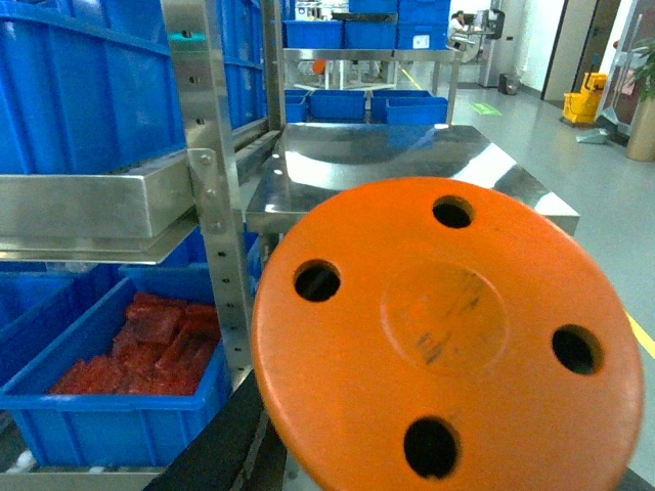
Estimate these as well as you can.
which one closer to camera, the spot at (78, 306) or the spot at (220, 128)?
The spot at (220, 128).
Report the point-to-point distance between the spot at (241, 260) and the spot at (111, 320).
56.3 centimetres.
how far is the spot at (126, 125) from the spot at (498, 364) in real life
61.2 centimetres.
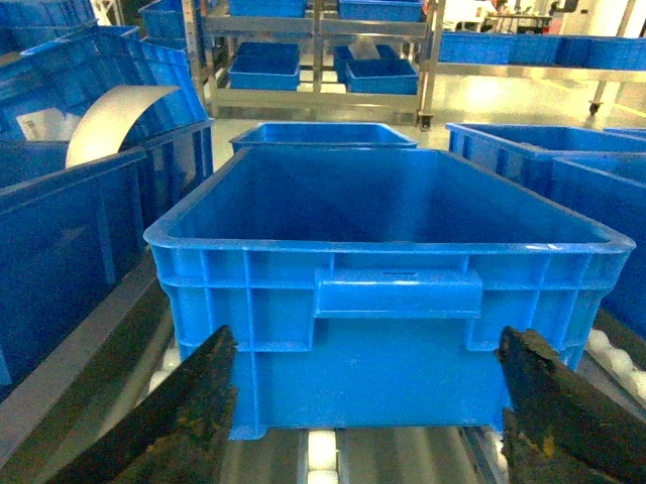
which one closer to camera, the spot at (228, 340) or the spot at (6, 227)?
The spot at (228, 340).
Report the point-to-point distance between the spot at (460, 413) and the spot at (134, 57).
72.1 centimetres.
how far is the spot at (21, 413) from the spot at (7, 388) in real life
5.8 centimetres.
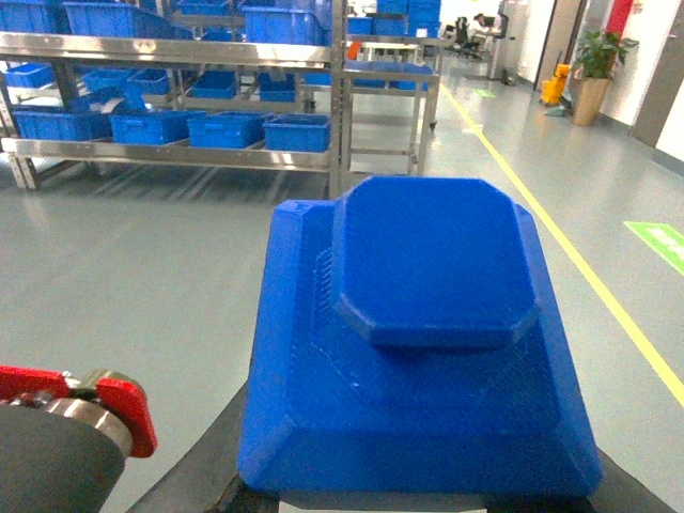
Report the point-to-point distance between the spot at (341, 464) and the spot at (300, 221).
3.8 centimetres.
how far is the spot at (286, 428) from the spot at (297, 290) in real life
2.0 centimetres.
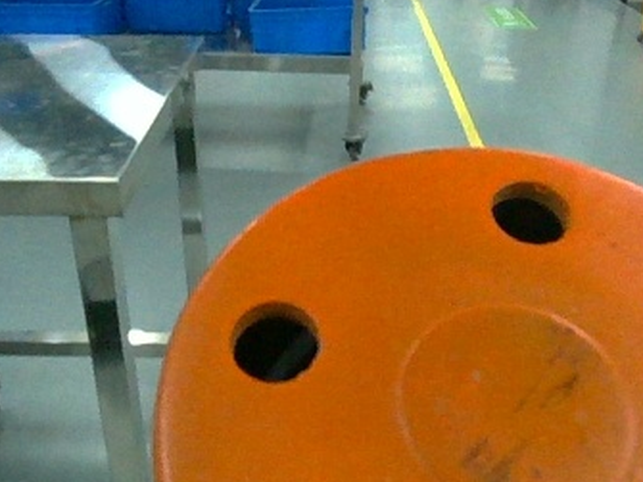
Report the point-to-point distance between the spot at (601, 321) and the spot at (524, 457).
1.8 centimetres.
how far is the spot at (119, 85) from the spot at (273, 473) in real life
102.3 centimetres.
